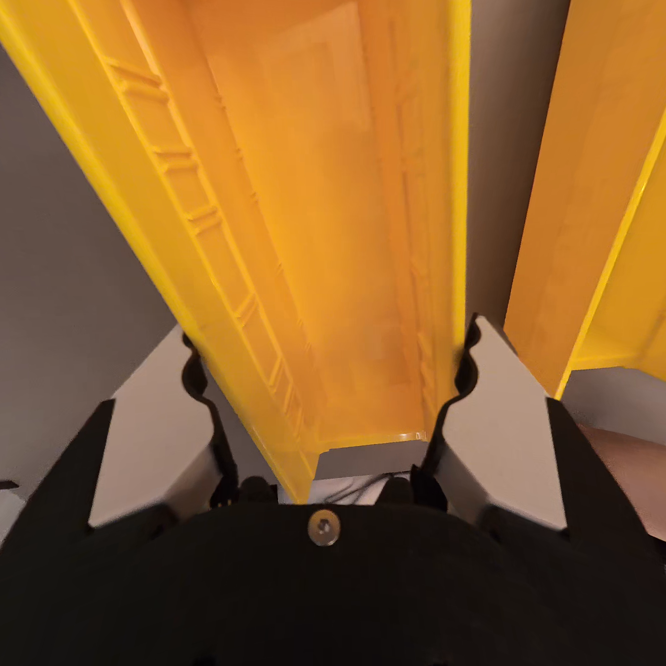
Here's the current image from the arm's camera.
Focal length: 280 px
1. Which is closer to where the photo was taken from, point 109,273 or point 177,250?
point 177,250
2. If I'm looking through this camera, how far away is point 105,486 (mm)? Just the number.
60
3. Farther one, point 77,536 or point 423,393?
point 423,393
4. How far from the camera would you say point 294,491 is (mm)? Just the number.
179
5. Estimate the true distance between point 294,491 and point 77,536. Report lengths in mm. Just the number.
143
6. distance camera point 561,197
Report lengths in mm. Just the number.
174
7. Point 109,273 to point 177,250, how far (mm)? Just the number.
221
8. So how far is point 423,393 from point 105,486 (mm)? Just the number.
165
